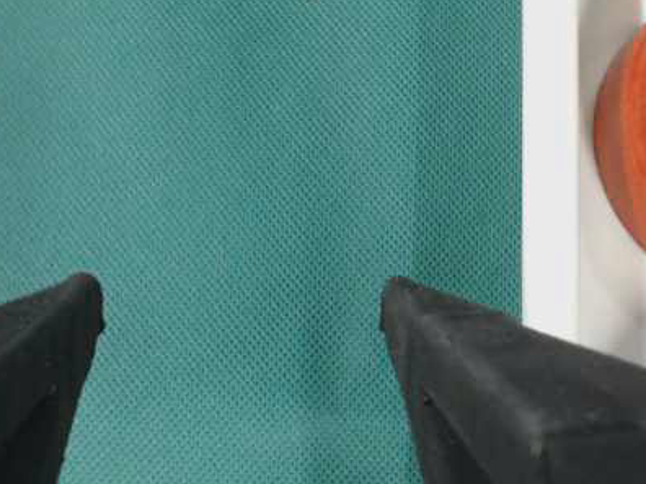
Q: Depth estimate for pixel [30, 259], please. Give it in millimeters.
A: Roughly 227mm
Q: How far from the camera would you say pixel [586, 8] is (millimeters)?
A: Roughly 257mm
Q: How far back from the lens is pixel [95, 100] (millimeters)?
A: Roughly 237mm
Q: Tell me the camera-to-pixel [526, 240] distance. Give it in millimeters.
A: Roughly 204mm
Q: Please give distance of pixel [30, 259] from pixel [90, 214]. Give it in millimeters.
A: Roughly 16mm
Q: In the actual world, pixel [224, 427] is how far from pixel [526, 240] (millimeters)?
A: Roughly 75mm
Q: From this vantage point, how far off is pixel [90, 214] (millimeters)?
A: Roughly 231mm
